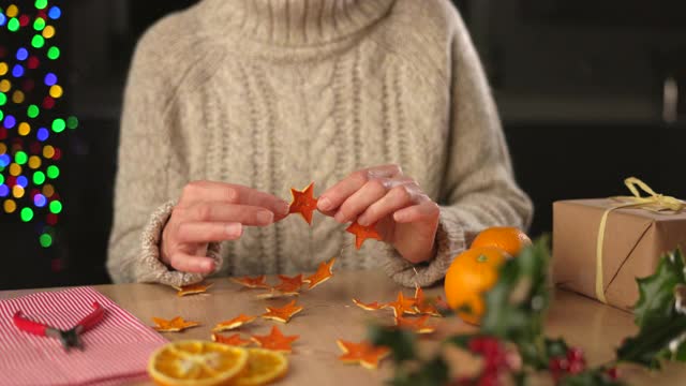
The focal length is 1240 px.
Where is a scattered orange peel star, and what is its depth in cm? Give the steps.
Location: (362, 353)
Opposite edges: (341, 350), (385, 356)
Size in the image = sqrt((385 - 341)^2 + (356 - 350)^2) = 44 px
True size ≈ 3.9 cm
Depth = focal length * true size / size in the image = 1240 * 3.9 / 44 = 109.9 cm
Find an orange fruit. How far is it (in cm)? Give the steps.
Location: (473, 280)
Opposite edges: (458, 315), (488, 247)
Size in the image = sqrt((488 - 458)^2 + (315 - 247)^2) = 74 px
True size ≈ 7.2 cm
Depth = focal length * true size / size in the image = 1240 * 7.2 / 74 = 120.6 cm
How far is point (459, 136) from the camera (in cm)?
173.2
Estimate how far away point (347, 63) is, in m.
1.730
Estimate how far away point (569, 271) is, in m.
1.323
